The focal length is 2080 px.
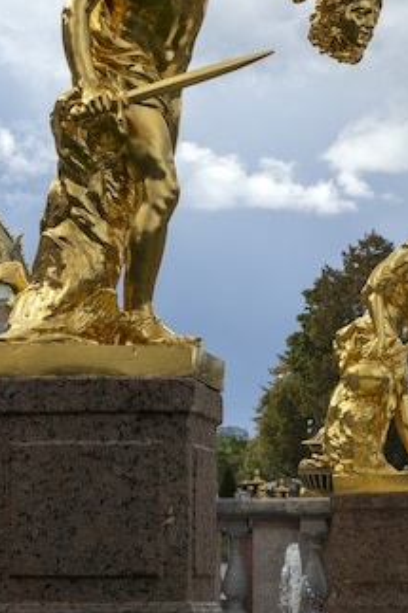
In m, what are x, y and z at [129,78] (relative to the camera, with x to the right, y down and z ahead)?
(-0.32, -0.98, 8.91)

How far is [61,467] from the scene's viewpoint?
8078 mm

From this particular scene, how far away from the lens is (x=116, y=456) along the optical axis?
8.07m

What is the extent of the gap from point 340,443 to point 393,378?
872 mm

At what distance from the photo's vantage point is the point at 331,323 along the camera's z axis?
6540 cm

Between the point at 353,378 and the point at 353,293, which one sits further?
the point at 353,293

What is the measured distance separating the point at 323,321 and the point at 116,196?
5692cm

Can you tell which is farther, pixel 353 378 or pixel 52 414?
pixel 353 378

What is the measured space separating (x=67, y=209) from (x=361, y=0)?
2043mm

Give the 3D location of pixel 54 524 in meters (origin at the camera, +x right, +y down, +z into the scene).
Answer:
(-0.58, 0.84, 8.06)

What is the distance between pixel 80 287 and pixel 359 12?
2.25 m

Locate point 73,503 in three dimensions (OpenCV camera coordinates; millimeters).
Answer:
(-505, 760, 8061)

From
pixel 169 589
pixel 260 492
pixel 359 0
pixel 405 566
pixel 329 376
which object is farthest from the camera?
pixel 329 376

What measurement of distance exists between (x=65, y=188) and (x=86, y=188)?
0.31ft

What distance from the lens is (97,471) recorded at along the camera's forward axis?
8.06 m

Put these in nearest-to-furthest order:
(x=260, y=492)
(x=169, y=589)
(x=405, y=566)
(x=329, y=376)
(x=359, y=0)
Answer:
(x=169, y=589) < (x=359, y=0) < (x=405, y=566) < (x=260, y=492) < (x=329, y=376)

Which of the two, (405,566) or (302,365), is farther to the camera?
(302,365)

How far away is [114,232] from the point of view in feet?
28.8

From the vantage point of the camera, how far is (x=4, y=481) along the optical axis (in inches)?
319

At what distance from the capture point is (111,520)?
26.3 ft

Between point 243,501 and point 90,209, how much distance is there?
8.07 metres

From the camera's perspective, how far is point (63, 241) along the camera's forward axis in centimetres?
869

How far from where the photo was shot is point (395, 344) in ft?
56.9
